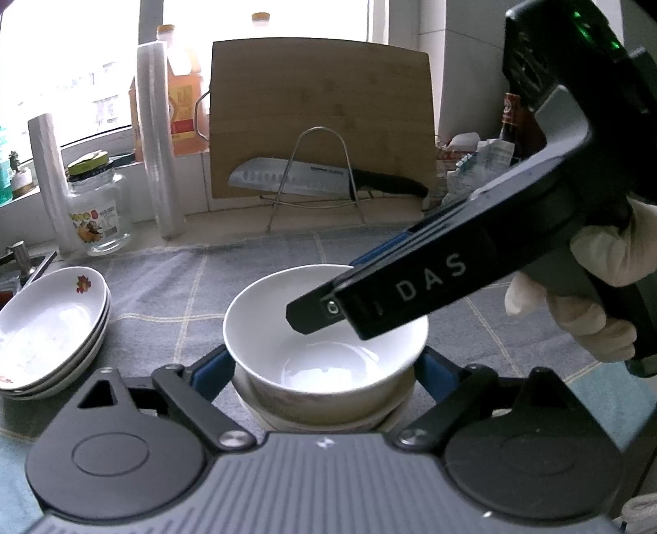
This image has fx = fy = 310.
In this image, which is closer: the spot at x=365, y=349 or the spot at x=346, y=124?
The spot at x=365, y=349.
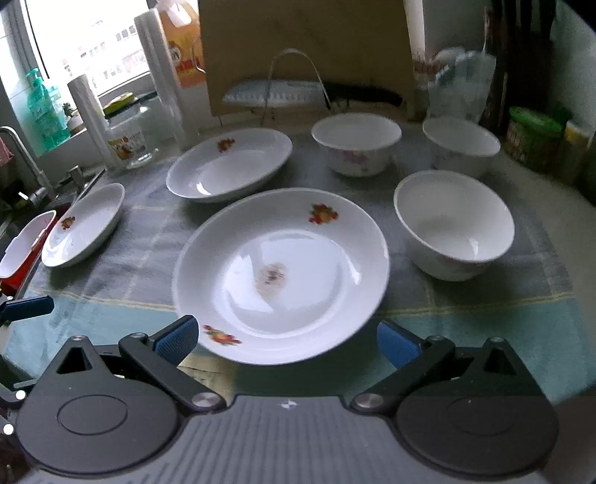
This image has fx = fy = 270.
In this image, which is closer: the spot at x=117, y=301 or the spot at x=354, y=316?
The spot at x=354, y=316.
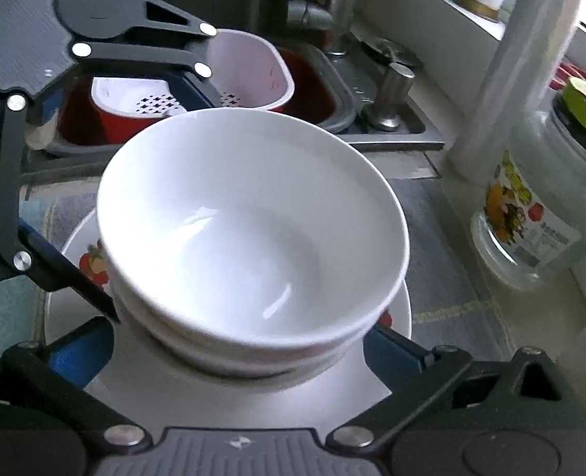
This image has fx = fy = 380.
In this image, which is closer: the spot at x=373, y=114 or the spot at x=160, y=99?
The spot at x=373, y=114.
